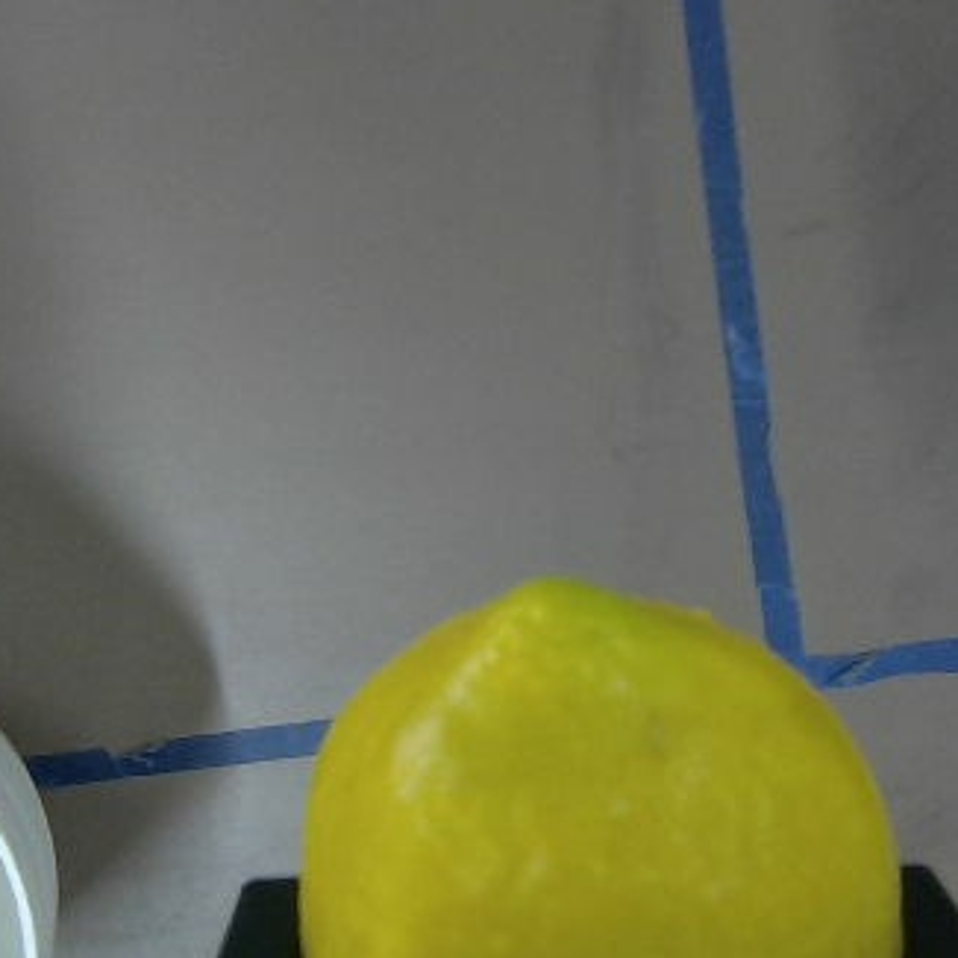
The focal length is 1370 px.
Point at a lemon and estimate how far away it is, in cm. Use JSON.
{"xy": [603, 880], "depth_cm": 11.6}
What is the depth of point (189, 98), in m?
0.354
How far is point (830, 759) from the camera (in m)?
0.129
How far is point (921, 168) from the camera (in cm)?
34.9
